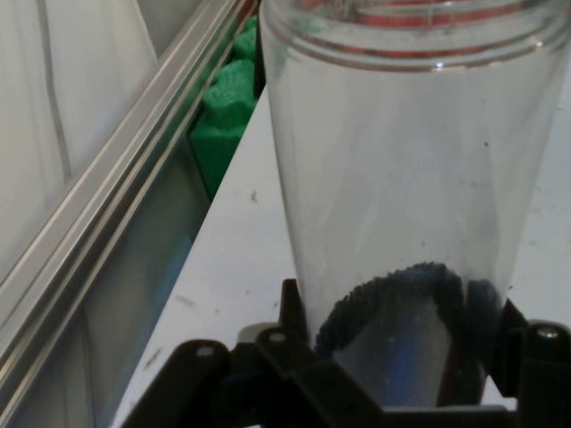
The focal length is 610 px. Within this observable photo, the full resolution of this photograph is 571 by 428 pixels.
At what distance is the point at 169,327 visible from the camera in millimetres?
475

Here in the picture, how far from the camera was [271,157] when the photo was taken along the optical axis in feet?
2.02

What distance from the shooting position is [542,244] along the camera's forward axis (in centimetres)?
46.6

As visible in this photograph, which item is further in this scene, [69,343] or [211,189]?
[211,189]

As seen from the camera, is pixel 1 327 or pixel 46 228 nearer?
pixel 1 327

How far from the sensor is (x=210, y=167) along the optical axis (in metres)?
0.89

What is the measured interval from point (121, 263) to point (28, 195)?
182 mm

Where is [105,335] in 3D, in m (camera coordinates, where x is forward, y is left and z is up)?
(0.768, 0.224, -0.151)

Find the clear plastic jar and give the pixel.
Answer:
(411, 173)

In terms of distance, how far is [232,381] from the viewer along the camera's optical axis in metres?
0.13

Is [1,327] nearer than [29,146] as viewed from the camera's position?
Yes

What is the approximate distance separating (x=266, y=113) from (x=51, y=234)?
0.851ft

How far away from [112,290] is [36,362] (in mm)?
233

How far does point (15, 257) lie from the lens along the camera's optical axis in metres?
0.59

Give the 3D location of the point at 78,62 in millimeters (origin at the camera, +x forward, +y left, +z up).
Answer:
(706, 239, 176)

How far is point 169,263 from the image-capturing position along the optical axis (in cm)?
93.3

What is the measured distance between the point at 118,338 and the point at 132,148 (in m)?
0.26

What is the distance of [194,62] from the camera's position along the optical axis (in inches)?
33.15
